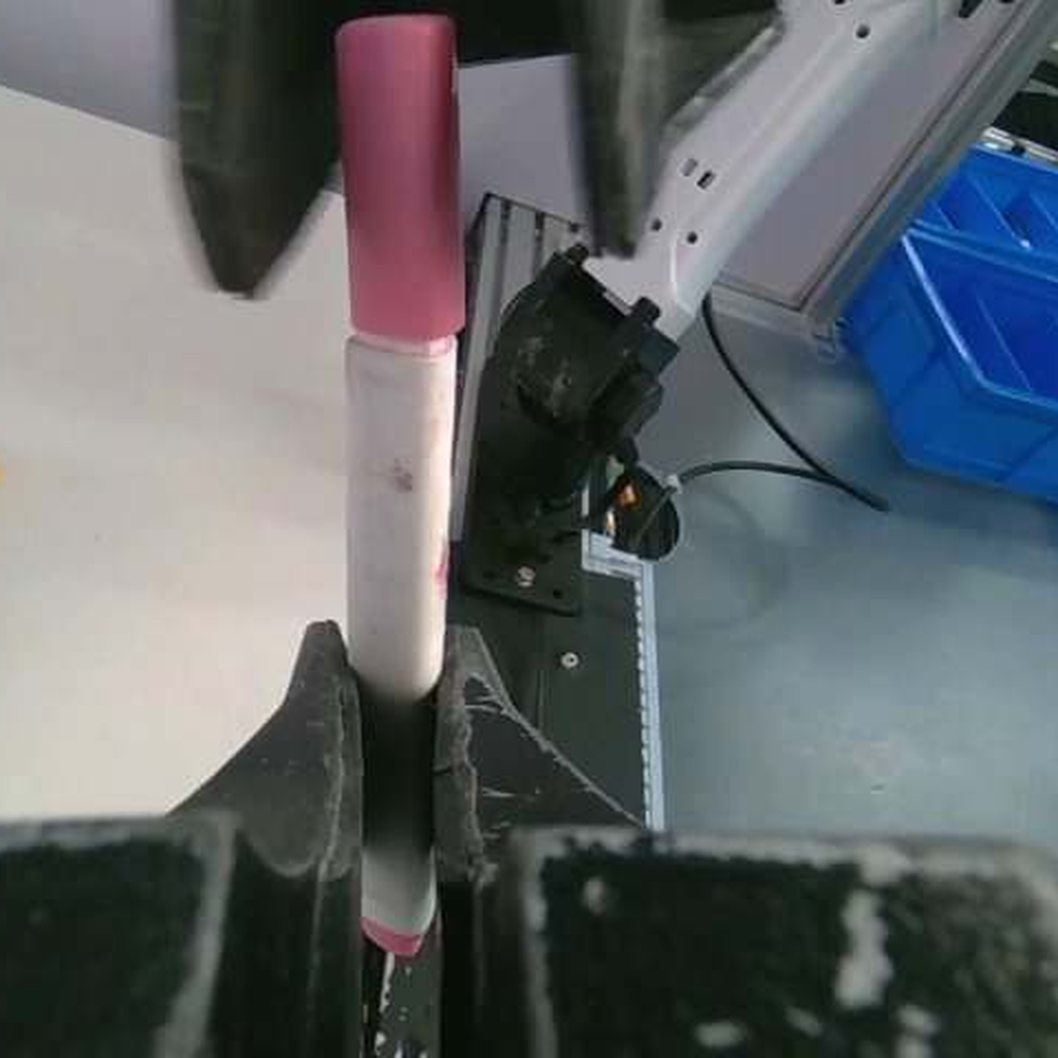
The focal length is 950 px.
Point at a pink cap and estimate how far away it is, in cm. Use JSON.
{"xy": [395, 54], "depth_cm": 8.8}
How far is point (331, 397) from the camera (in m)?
0.591
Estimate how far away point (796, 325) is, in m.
0.804
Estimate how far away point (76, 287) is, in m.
0.586
